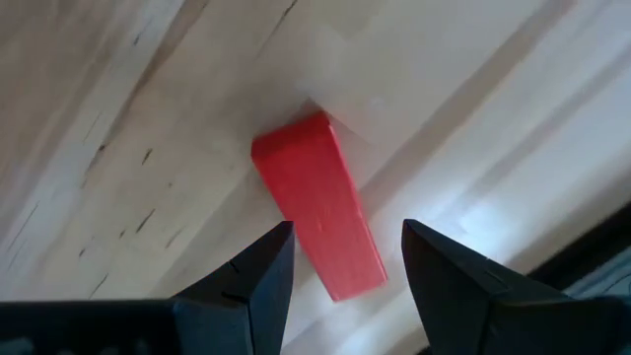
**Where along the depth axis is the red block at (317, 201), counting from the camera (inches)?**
The red block at (317, 201) sits 4.8 in from the camera.

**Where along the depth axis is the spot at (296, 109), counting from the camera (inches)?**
The spot at (296, 109) sits 4.6 in from the camera.

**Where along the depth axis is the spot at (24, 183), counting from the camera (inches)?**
The spot at (24, 183) sits 4.4 in from the camera.

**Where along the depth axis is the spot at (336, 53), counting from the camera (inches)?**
The spot at (336, 53) sits 4.2 in from the camera.

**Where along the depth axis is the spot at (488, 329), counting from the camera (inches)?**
The spot at (488, 329) sits 2.4 in from the camera.

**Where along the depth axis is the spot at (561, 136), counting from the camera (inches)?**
The spot at (561, 136) sits 5.8 in from the camera.

